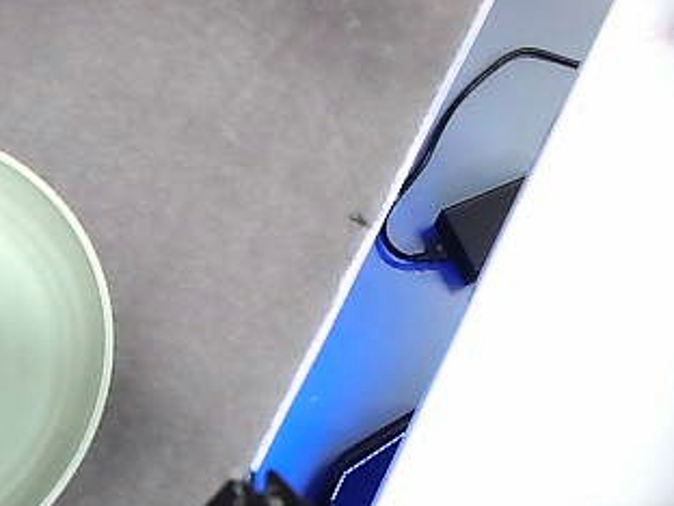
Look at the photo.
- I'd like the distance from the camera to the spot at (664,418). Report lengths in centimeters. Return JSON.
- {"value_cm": 44.1}
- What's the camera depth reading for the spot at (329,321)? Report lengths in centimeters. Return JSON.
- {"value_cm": 42.6}
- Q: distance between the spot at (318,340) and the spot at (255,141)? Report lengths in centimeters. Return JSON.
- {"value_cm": 9.8}
